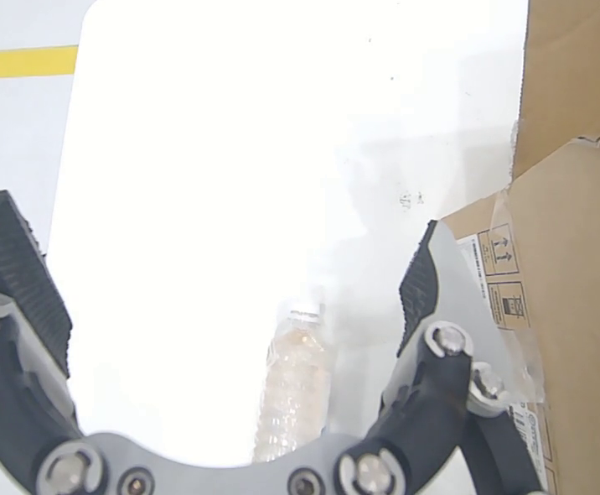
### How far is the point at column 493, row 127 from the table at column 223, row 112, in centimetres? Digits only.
30.3

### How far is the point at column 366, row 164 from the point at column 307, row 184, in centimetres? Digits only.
6.9

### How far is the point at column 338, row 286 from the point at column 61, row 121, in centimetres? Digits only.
107.0

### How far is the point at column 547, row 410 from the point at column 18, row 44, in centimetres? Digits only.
150.2

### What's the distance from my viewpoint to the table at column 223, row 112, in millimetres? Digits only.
462

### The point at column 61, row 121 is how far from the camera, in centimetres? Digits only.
107.3

